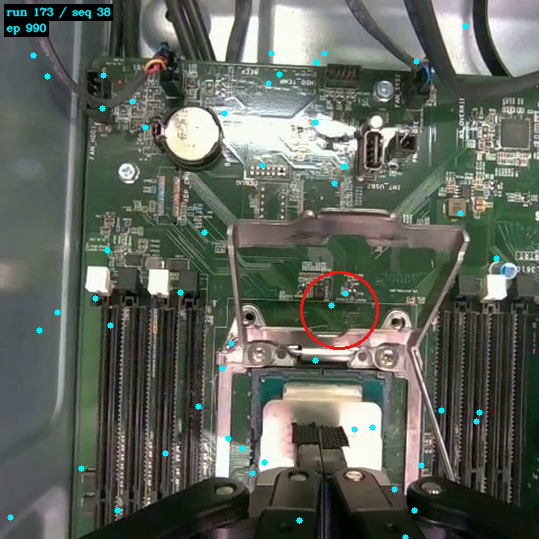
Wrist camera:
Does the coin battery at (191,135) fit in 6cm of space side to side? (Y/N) Y.
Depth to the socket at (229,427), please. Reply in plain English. It's 16.6cm away.
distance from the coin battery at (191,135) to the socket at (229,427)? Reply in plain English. roughly 10.9cm
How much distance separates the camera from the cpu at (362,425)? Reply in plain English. Roughly 16.0cm.
